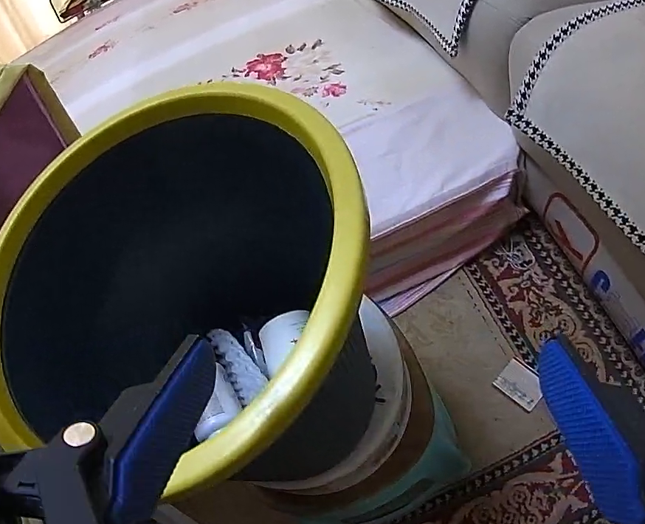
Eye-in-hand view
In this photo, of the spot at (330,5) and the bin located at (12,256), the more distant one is the spot at (330,5).
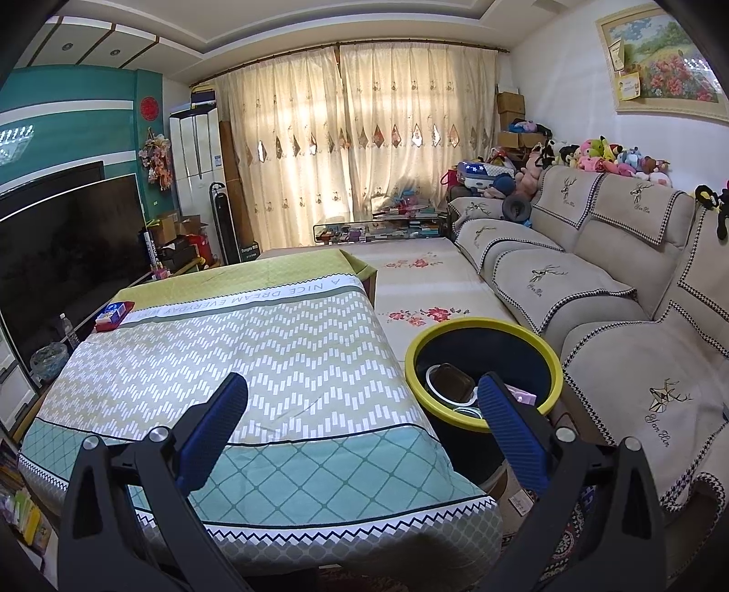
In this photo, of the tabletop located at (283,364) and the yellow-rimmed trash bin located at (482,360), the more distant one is the yellow-rimmed trash bin.
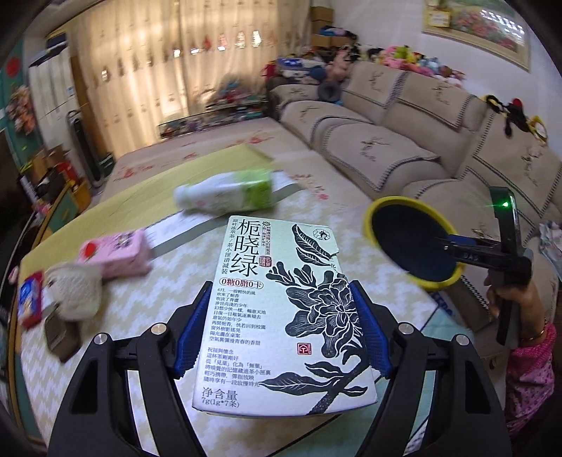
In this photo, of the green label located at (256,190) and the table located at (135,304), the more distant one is the green label.
